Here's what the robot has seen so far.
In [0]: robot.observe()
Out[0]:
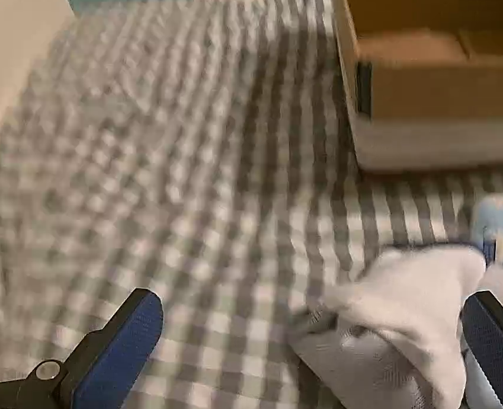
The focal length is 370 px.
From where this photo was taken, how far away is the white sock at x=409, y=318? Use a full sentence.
The distance between the lens and the white sock at x=409, y=318 is 133 millimetres.
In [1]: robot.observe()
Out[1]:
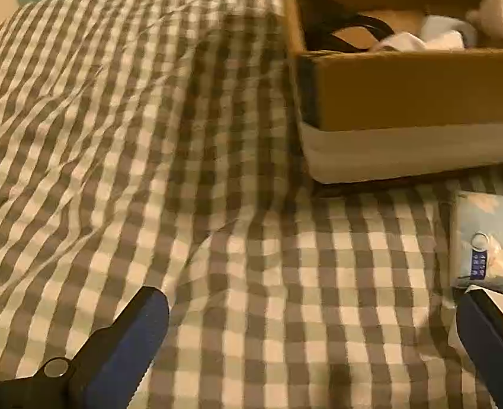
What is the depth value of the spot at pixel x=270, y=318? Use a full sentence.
The depth at the spot at pixel x=270, y=318 is 153 millimetres.
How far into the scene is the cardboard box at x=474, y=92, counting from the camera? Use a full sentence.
The cardboard box at x=474, y=92 appears at a camera distance of 124 millimetres.
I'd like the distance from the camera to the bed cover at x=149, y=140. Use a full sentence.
The z-distance from the camera to the bed cover at x=149, y=140 is 229 millimetres.
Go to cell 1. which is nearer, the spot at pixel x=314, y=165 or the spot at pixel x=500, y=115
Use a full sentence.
Between the spot at pixel x=314, y=165 and the spot at pixel x=500, y=115, the one closer to the camera is the spot at pixel x=500, y=115.
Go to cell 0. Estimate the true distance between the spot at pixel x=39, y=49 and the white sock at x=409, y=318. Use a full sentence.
The real-world distance between the spot at pixel x=39, y=49 and the white sock at x=409, y=318 is approximately 719 millimetres.
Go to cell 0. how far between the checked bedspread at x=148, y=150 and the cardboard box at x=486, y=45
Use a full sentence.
The straight-line distance between the checked bedspread at x=148, y=150 and the cardboard box at x=486, y=45 is 322 millimetres.
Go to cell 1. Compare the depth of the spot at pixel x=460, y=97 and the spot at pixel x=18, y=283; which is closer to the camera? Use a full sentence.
In the comparison between the spot at pixel x=460, y=97 and the spot at pixel x=18, y=283, the closer to the camera is the spot at pixel x=460, y=97.
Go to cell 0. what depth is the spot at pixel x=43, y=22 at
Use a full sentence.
The estimated depth of the spot at pixel x=43, y=22 from the camera is 557 millimetres.
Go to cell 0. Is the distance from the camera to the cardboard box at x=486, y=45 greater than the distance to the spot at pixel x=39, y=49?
no
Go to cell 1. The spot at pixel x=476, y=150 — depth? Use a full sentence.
The spot at pixel x=476, y=150 lies at roughly 160 millimetres from the camera.
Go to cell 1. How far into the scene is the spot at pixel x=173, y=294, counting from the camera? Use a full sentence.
The range from the camera to the spot at pixel x=173, y=294 is 167 millimetres.
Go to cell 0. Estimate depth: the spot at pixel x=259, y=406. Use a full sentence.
The depth at the spot at pixel x=259, y=406 is 144 millimetres.
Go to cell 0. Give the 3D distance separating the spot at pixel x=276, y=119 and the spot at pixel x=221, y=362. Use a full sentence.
From the spot at pixel x=276, y=119 to the spot at pixel x=221, y=362 it is 187 millimetres.
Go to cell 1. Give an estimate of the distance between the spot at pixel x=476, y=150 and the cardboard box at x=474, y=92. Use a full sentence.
The distance separating the spot at pixel x=476, y=150 and the cardboard box at x=474, y=92 is roughly 47 millimetres.
